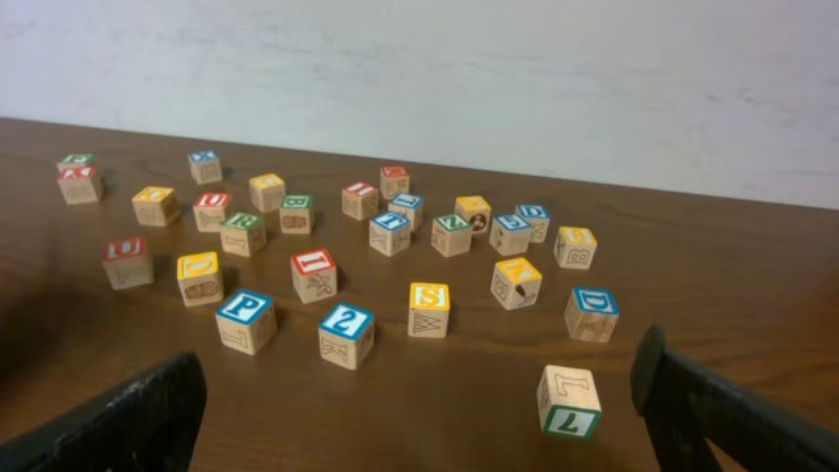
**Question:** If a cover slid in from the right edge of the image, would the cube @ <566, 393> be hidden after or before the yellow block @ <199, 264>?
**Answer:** Before.

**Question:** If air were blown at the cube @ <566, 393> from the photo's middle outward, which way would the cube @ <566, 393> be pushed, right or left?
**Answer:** Right.

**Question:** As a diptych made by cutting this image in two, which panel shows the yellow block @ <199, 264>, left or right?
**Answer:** Left.

